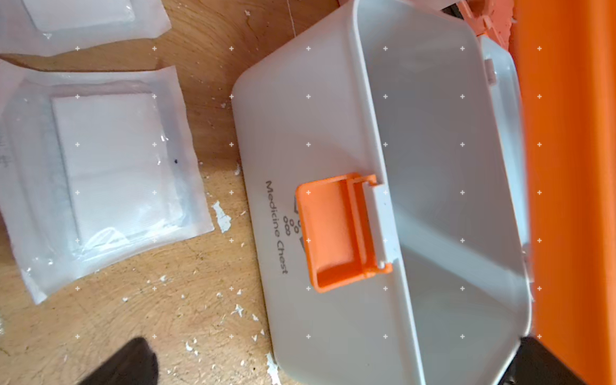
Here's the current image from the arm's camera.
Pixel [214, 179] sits 245 millimeters from the camera.
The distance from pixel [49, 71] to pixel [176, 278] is 124 millimeters.
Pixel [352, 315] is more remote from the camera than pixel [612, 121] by 56 millimeters.
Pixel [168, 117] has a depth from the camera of 221 millimeters.
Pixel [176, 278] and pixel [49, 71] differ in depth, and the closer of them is pixel [49, 71].
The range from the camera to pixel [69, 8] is 192 millimeters.
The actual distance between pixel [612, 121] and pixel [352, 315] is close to 138 millimeters.
